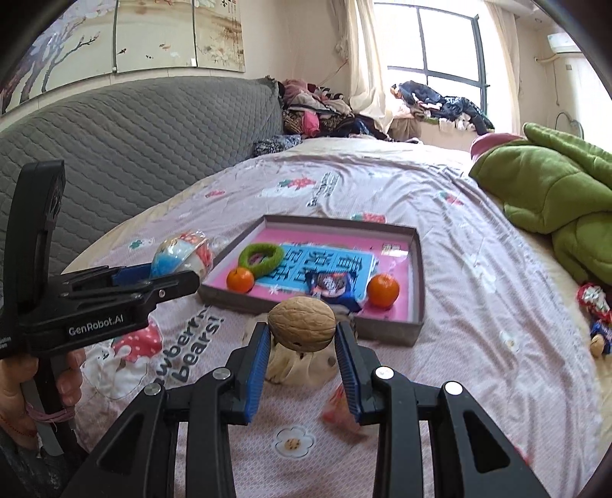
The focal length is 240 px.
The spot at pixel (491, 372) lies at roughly 172 millimeters from the camera.
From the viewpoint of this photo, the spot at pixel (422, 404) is 64 millimeters away.
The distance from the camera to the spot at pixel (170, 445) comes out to 53 millimeters.
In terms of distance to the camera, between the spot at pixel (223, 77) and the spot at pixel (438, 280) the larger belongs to the spot at pixel (223, 77).
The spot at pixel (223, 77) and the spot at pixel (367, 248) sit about 1570 millimeters from each other.
